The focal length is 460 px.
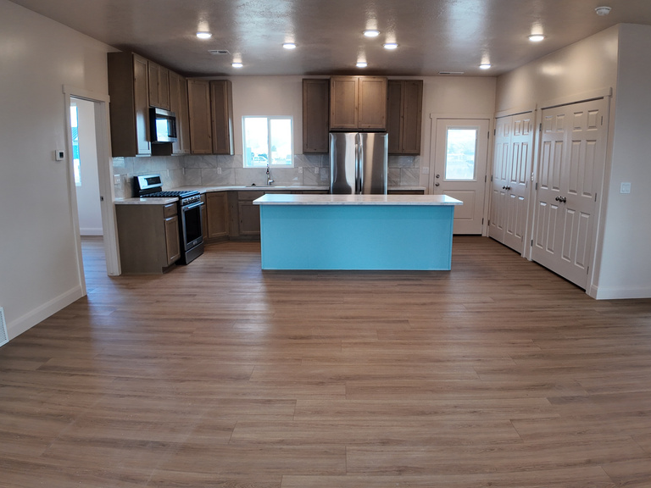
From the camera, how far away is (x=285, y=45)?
528 cm

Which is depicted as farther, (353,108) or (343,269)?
(353,108)

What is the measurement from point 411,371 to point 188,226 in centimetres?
411

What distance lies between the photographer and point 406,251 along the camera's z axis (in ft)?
18.5

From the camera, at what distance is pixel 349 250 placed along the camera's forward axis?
563 centimetres

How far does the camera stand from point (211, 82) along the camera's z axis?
734cm

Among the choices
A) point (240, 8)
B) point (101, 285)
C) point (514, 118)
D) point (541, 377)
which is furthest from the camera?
point (514, 118)

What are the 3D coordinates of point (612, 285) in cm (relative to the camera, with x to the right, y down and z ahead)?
(294, 42, 459)

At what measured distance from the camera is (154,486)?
6.80ft

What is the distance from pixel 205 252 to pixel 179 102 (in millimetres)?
2268

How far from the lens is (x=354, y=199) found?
5.53 m

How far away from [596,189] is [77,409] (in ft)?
15.8

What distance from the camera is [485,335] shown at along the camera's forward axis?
3708 millimetres

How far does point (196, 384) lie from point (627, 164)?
4338 mm

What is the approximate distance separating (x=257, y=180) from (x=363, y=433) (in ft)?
19.6

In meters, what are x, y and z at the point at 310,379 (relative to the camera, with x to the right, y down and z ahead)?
(-0.10, 0.89, 3.03)

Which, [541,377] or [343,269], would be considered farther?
[343,269]

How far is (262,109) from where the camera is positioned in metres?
7.64

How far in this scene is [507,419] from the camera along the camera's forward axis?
2544 millimetres

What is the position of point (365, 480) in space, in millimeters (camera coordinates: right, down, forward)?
(186, 1081, 2080)

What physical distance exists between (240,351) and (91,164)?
585 cm

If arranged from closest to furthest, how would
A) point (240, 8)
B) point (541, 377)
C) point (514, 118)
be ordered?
point (541, 377)
point (240, 8)
point (514, 118)

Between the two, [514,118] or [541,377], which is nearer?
[541,377]
